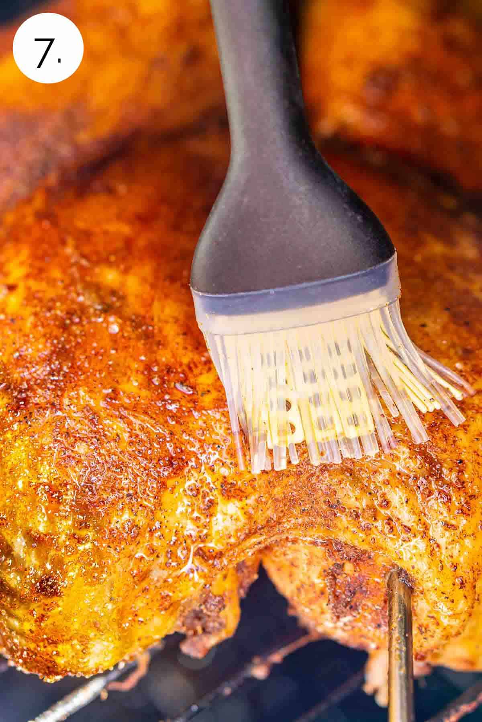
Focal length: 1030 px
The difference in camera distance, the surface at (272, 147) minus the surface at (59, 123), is -0.060 meters.
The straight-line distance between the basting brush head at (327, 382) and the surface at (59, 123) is 0.113 meters.
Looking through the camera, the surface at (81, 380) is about 0.237 meters away.
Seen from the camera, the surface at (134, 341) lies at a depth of 0.244 meters.
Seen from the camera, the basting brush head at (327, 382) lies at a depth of 0.215 meters.
